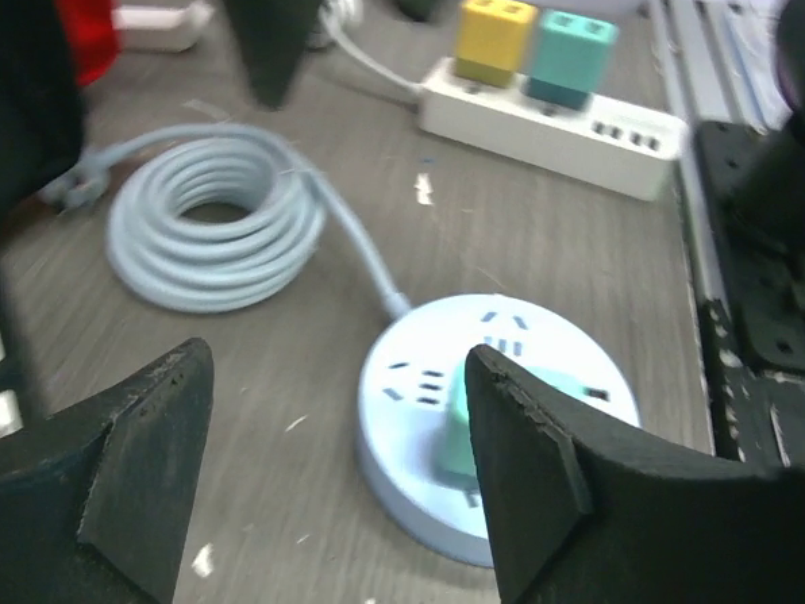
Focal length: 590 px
Prompt: If the teal plug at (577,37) should be pushed away from the round white socket hub, do the fingers go on its right or left side in the camera image?
Response: Left.

Prompt: Which side of the round white socket hub is the inner side, facing the teal plug, in the image, right or left?
Response: Right.

Prompt: In OpenGL-style texture coordinates with v = 0 at the bottom of the image, which has the greater v, the round white socket hub or the teal plug?
Response: The teal plug.

Prompt: Suppose scene points in front of the lens get negative z values. Which object's z is the minimum of the two, the round white socket hub or the teal plug?
Response: The teal plug.

Prompt: Suppose the wrist-camera picture is spun 180 degrees. Of the round white socket hub or the teal plug, which ends up closer to the image's bottom?
Response: The teal plug.

Prompt: When rendering a z-buffer whose values increase with distance from the camera, which has the smaller value, the teal plug or the round white socket hub?
Response: The round white socket hub.

